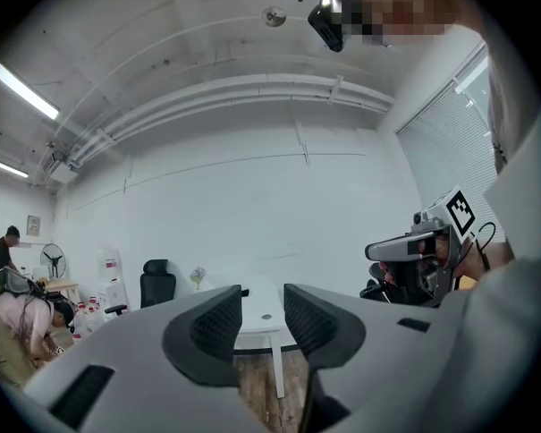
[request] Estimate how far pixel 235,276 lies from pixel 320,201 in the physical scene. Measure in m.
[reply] 1.17 m.
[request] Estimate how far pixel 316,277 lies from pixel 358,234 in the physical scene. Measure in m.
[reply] 0.66 m.
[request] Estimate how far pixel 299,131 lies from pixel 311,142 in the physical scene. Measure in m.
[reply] 0.23 m.
